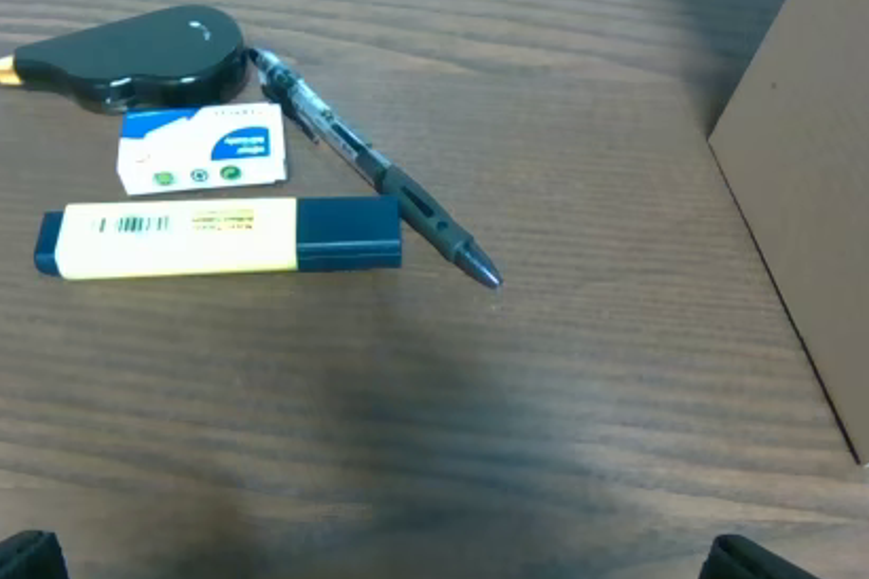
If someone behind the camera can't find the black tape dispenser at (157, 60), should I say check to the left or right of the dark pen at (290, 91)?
left
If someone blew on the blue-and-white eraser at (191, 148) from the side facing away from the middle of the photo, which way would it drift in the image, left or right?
right
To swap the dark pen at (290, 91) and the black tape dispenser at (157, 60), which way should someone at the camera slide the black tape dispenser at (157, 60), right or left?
right
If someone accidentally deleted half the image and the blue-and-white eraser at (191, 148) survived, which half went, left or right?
right
